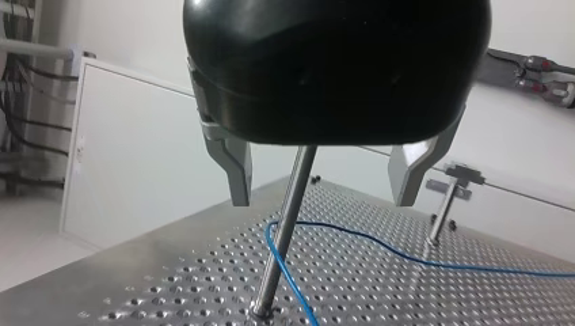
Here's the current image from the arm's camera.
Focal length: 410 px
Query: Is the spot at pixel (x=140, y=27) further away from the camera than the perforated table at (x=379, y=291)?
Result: Yes.
